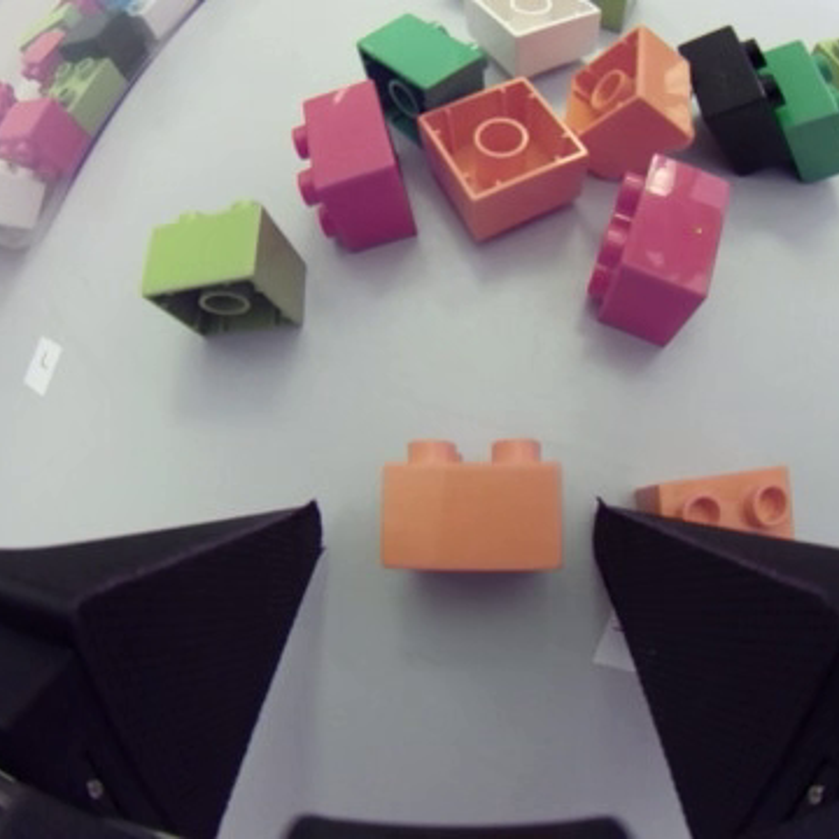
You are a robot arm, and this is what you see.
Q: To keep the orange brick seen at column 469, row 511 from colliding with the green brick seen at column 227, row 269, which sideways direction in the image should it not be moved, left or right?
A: left
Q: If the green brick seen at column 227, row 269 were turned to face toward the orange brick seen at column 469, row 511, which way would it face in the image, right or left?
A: right
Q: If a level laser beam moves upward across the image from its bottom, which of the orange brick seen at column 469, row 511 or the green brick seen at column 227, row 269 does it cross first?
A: the orange brick
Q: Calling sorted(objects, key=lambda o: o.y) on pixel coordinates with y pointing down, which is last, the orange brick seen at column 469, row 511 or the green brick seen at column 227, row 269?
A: the orange brick
